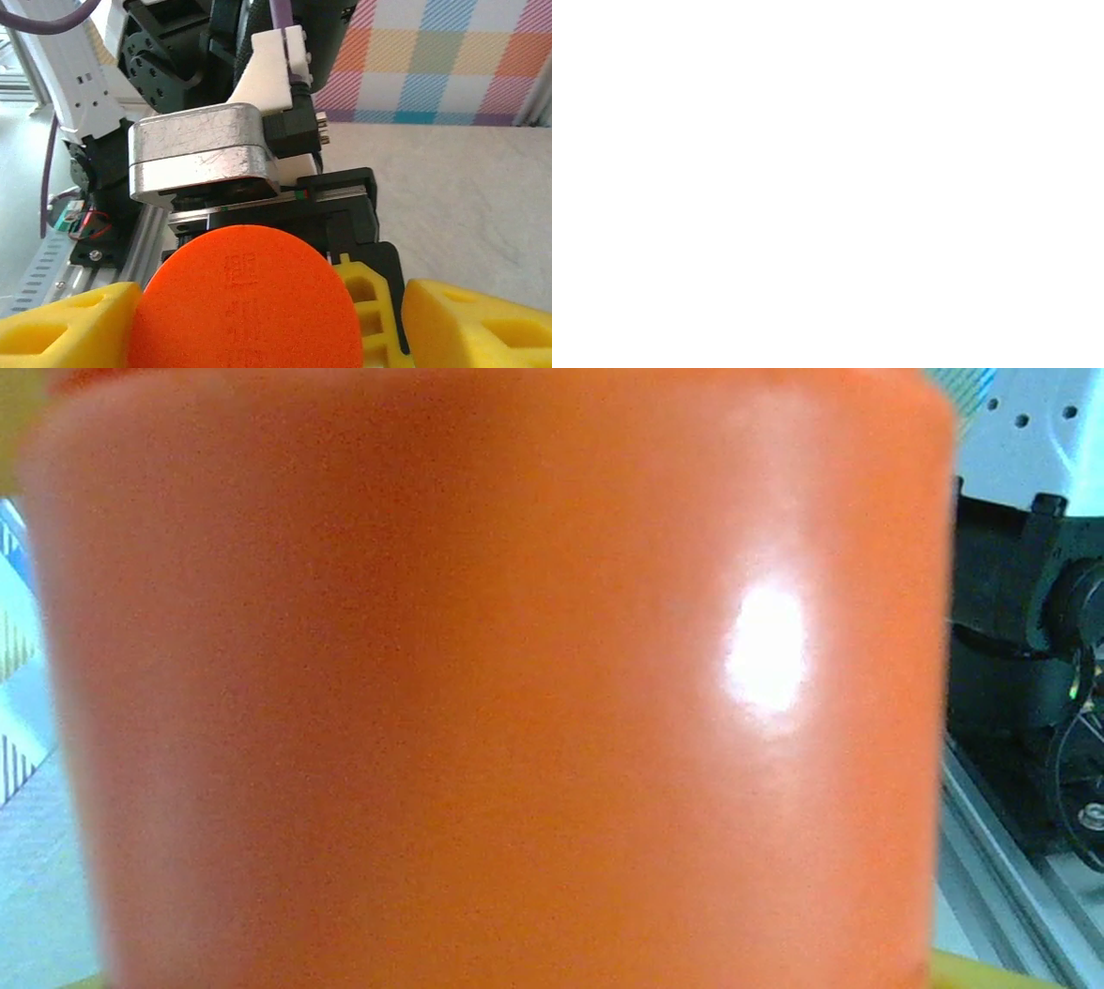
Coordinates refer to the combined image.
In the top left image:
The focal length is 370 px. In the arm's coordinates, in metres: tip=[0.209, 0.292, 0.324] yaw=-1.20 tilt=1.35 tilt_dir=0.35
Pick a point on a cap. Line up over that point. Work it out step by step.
Cap: pixel (246, 310)
Spot straight below the gripper: (270, 301)
Offset right in the picture ~ -0.006 m
Offset up in the picture ~ -0.008 m
Picture right, in the arm's axes = (cos(yaw), sin(yaw)) = (cos(-1.20), sin(-1.20)) = (0.362, -0.932)
Picture up, in the arm's axes = (-sin(yaw), cos(yaw)) = (0.932, 0.362)
Move = offset right * picture right + offset up * picture up = -0.006 * (0.362, -0.932) + (-0.008) * (0.932, 0.362) = (-0.010, 0.003) m
New position = tip + move = (0.209, 0.292) + (-0.010, 0.003) = (0.199, 0.295) m
Distance to move = sqrt((-0.010)**2 + 0.003**2) = 0.010 m
Lined up already (within 0.02 m)? 0.010 < 0.02, so yes
